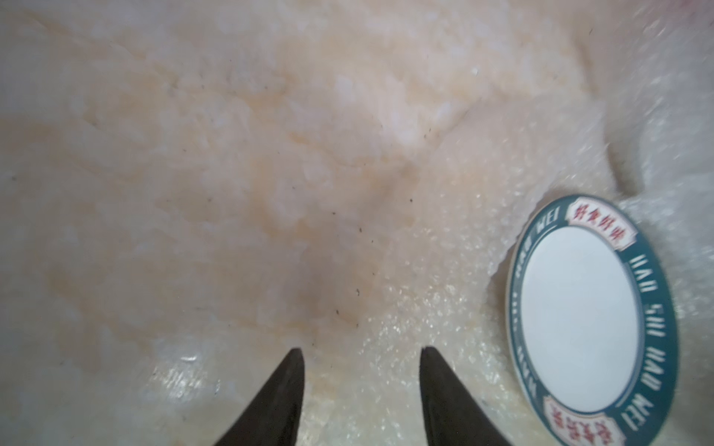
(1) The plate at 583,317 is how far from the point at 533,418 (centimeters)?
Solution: 8.5 cm.
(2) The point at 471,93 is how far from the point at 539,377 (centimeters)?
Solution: 21.5 cm.
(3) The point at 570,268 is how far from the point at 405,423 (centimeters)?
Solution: 17.3 cm.
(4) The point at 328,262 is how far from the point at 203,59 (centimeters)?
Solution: 14.4 cm.
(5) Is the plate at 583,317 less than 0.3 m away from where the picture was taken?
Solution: Yes.
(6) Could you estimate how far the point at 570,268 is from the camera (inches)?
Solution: 8.1 in.
